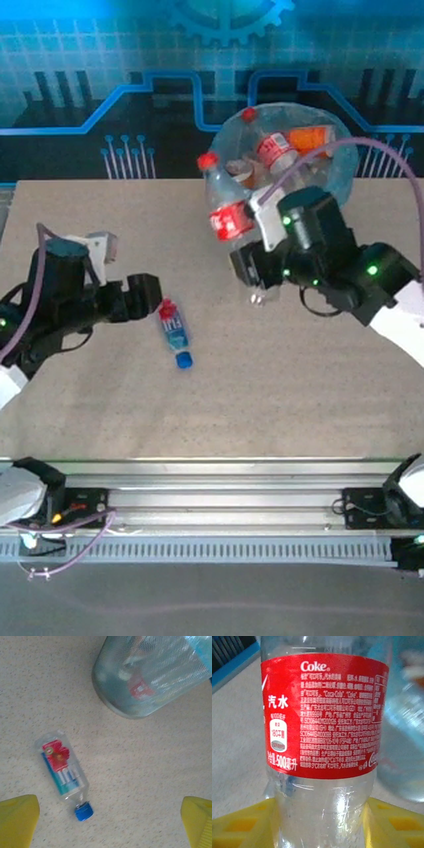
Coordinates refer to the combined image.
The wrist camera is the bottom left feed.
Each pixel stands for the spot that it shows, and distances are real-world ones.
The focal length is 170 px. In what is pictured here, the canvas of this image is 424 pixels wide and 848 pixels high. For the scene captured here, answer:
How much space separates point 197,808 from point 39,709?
1.151 feet

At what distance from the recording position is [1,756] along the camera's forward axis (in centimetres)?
30.2

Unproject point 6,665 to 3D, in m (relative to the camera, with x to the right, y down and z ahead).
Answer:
(-0.210, -0.161, 0.361)

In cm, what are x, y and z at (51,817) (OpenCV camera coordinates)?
(-9.7, 13.4, 30.4)

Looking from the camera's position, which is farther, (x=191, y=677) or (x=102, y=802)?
(x=102, y=802)

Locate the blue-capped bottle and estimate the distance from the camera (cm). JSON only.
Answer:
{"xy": [63, 773], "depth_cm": 28.7}

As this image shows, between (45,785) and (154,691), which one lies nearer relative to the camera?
(45,785)

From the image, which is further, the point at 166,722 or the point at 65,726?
the point at 166,722

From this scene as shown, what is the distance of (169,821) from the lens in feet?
1.340

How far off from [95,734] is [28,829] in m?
0.322

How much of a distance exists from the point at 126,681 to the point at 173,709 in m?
0.274

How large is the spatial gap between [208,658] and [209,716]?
1.567ft

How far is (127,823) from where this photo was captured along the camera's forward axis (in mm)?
362

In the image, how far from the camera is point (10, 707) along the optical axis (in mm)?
336

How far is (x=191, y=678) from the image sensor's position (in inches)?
11.71

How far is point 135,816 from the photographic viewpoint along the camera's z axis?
37.6cm

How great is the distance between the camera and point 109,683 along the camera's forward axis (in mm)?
389

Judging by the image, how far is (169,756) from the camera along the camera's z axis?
1.574 feet
